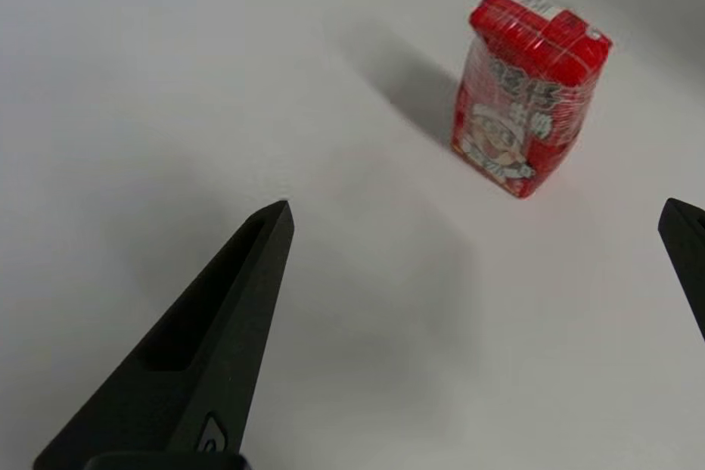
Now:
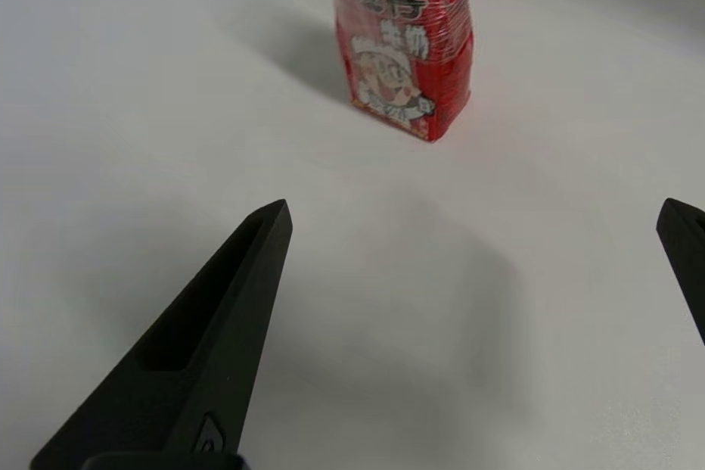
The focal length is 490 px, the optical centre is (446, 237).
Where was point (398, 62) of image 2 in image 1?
[513, 132]
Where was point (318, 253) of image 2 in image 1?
[404, 287]
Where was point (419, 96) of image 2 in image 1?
[523, 163]
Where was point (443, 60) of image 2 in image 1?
[558, 142]
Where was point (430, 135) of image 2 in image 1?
[520, 193]
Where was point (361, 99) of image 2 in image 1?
[462, 147]
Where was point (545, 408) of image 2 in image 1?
[592, 468]
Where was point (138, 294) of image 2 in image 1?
hidden
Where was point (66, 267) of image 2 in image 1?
[172, 257]
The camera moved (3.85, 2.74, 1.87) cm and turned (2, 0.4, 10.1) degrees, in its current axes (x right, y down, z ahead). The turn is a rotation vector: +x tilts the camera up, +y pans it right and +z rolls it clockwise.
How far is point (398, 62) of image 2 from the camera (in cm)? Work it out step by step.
Same point in image 1: (513, 132)
Lens distortion: small
With the camera's turn undone = (513, 132) rotated by (-2, -0.4, -10.1) degrees = (491, 140)
Parallax in x = 491 - 398 = 93 px
Pixels from centre = 491 - 446 = 45 px
Depth = (focal length * move right - pixels from centre * move ahead) / parallax = (490 * 3.85 - 45 * 1.87) / 93 = (1886.5 - 84.15) / 93 = 1802.35 / 93 = 19.4 cm
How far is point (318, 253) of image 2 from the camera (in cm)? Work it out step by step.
Same point in image 1: (404, 287)
Lens distortion: small
With the camera's turn undone = (404, 287) rotated by (-2, -0.4, -10.1) degrees = (411, 311)
Parallax in x = 411 - 318 = 93 px
Pixels from centre = 411 - 446 = -35 px
Depth = (focal length * move right - pixels from centre * move ahead) / parallax = (490 * 3.85 - (-35) * 1.87) / 93 = (1886.5 - (-65.45)) / 93 = 1951.95 / 93 = 21.0 cm
